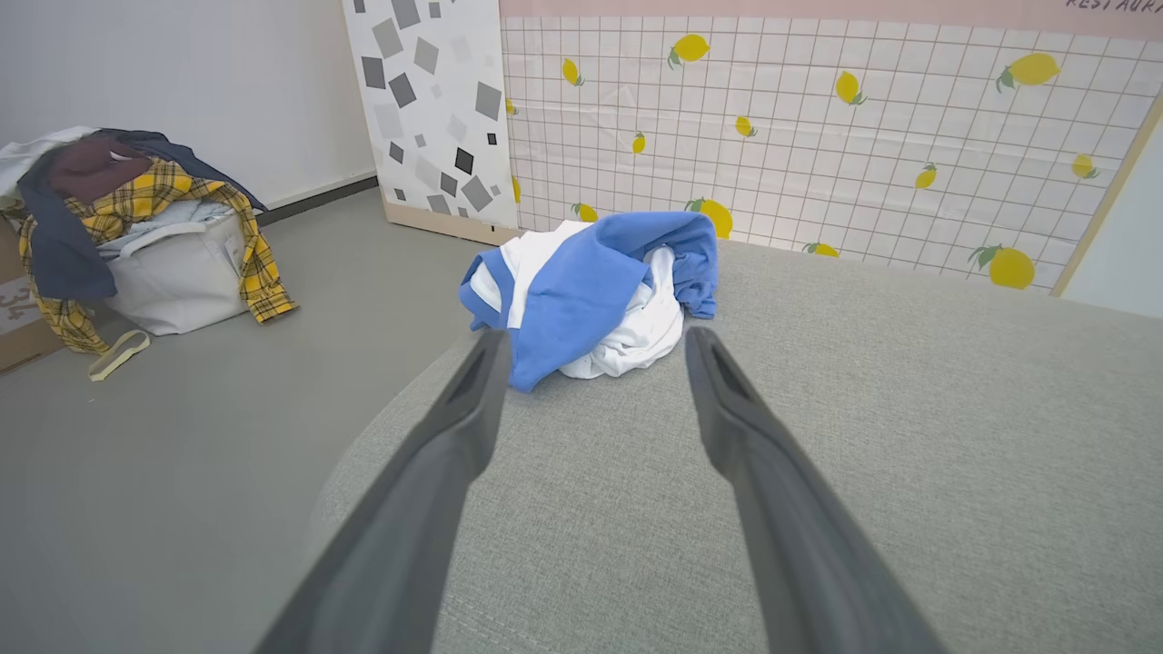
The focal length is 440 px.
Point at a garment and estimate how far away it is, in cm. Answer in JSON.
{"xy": [567, 273], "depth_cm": 31.7}
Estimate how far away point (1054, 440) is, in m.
0.273
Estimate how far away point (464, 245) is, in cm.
141.9
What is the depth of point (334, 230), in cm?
156.2
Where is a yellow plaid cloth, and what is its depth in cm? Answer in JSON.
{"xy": [139, 201], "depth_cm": 86.2}
